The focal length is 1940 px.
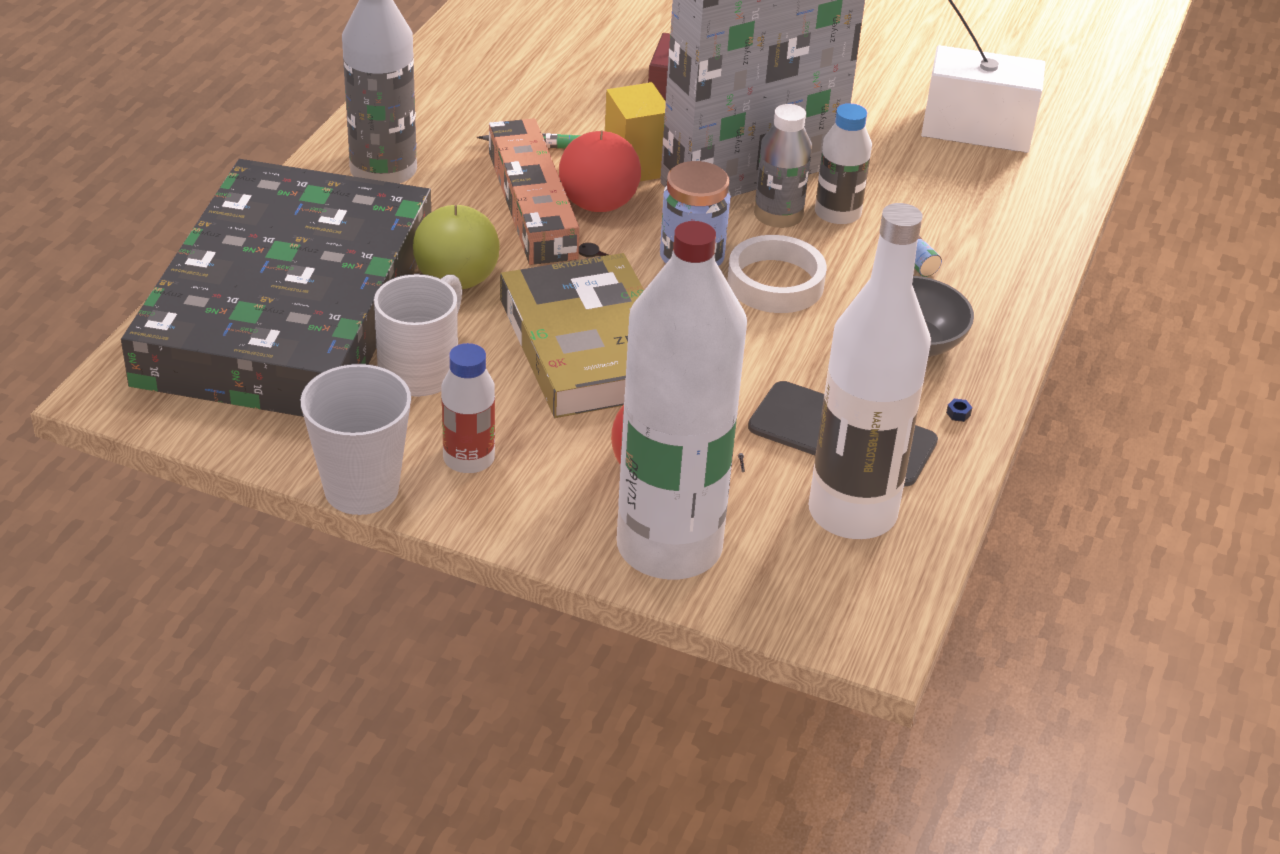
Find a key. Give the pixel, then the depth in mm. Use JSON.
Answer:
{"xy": [590, 250], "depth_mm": 1891}

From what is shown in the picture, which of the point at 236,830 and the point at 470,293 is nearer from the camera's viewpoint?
the point at 470,293

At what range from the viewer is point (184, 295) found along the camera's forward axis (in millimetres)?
1721

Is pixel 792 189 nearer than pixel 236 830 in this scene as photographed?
Yes

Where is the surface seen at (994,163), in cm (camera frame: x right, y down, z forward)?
(37.5, -27.9, 204.8)

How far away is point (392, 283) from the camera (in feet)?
5.613

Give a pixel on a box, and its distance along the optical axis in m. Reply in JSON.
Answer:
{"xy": [533, 192], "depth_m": 1.897}

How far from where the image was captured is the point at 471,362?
158.2 cm

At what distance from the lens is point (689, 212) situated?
182.1 cm

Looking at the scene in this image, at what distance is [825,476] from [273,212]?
0.602 meters

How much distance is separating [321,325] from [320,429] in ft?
0.628

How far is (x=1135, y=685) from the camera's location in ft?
8.208

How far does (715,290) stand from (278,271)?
1.701ft

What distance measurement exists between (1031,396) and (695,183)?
370mm

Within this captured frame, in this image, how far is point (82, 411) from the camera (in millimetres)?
1682

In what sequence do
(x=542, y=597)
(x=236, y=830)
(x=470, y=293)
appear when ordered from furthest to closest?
(x=236, y=830) > (x=470, y=293) > (x=542, y=597)

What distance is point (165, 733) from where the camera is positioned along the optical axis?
7.761 feet

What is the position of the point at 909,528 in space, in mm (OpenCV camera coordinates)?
(226, 85, 1622)

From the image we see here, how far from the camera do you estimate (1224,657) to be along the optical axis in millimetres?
2546
